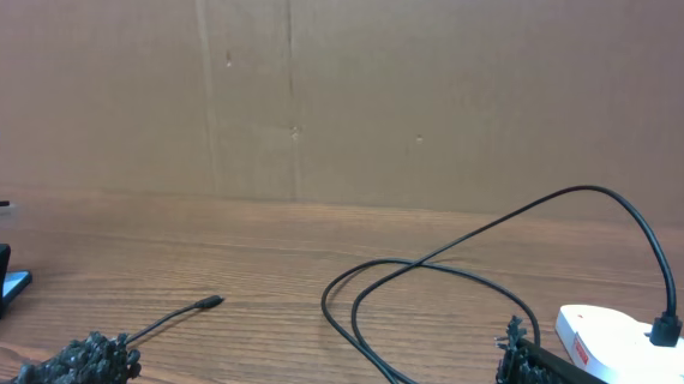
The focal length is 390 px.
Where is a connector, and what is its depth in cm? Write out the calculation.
Position in the image: (666, 329)
Edges: (661, 346), (671, 316)
Size in the image = √((671 − 661)² + (346 − 316)²) = 32 px
Real size ≈ 2.2 cm
Depth = focal length × real size ÷ size in the image = 390 × 2.2 ÷ 32 = 26.8 cm
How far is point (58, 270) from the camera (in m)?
0.486
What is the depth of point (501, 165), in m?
0.574
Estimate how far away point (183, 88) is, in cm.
63.1
